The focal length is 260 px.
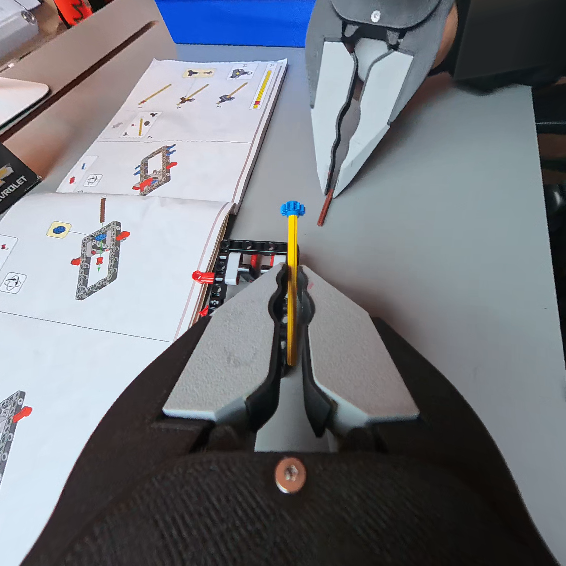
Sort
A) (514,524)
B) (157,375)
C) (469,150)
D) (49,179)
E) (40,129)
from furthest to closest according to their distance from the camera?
(40,129), (49,179), (469,150), (157,375), (514,524)

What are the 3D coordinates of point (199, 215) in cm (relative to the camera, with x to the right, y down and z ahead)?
(-7.0, -5.5, 22.4)

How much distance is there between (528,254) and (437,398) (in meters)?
0.189

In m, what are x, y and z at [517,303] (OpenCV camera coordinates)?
(0.155, 0.014, 0.167)

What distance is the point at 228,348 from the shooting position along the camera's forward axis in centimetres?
8.2

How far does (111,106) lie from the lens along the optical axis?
361 millimetres

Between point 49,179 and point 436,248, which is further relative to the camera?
point 49,179

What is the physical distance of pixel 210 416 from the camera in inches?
2.49

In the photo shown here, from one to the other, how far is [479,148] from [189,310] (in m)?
0.294

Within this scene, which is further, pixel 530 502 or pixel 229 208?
pixel 229 208

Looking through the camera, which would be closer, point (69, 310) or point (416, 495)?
point (416, 495)

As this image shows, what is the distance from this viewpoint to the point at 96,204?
0.243m

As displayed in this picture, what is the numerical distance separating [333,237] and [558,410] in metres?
0.171

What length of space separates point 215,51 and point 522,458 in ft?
1.860

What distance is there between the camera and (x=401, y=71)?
183 mm

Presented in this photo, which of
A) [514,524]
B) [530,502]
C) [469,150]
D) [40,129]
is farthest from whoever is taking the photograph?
[40,129]

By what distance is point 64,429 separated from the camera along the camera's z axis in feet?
0.528

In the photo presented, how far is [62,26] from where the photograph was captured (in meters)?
1.911

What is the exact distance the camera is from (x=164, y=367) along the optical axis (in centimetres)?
7.7

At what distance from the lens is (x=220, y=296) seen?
17.8 centimetres

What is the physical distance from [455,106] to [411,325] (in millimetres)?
262

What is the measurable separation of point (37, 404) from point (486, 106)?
46.3cm

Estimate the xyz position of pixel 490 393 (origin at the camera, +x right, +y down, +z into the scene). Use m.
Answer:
(0.119, 0.064, 0.144)
